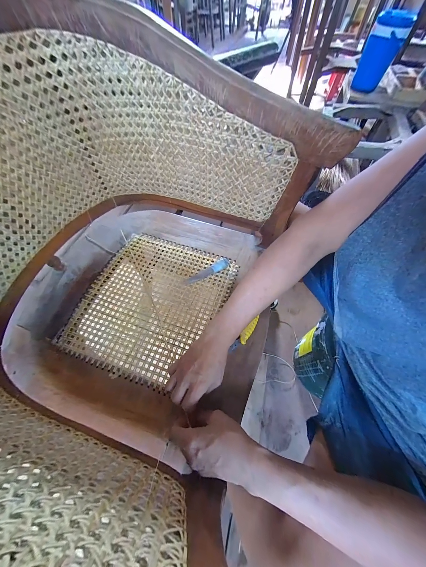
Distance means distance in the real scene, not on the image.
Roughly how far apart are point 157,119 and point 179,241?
265mm

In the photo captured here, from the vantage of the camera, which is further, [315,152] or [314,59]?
[314,59]

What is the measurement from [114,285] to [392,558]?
1.904ft

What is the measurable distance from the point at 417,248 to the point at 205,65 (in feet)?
1.21

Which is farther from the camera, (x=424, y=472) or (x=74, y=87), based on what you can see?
(x=74, y=87)

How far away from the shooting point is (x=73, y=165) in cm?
40.0

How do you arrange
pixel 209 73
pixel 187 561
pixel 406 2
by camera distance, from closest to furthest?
pixel 187 561
pixel 209 73
pixel 406 2

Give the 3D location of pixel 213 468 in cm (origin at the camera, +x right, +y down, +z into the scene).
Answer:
(0.1, 25.2, 26.1)

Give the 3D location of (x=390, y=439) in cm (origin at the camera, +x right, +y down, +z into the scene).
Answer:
(26.6, 23.5, 28.5)

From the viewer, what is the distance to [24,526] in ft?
0.39

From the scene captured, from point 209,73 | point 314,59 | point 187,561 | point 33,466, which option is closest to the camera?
point 187,561

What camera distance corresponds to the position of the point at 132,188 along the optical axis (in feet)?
1.61

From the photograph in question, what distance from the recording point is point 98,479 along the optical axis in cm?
18.9

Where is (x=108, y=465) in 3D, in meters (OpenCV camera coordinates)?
(-0.117, 0.207, 0.218)

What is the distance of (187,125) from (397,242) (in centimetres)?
36.8

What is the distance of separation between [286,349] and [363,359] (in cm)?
51.1

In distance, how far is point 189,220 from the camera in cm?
58.4

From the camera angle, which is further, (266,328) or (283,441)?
(283,441)

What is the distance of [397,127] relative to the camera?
40.65 inches

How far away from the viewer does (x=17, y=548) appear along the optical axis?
10.4 cm

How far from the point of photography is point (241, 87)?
284 millimetres

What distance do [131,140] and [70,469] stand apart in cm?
51.9

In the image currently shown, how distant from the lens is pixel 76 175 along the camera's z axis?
414 millimetres
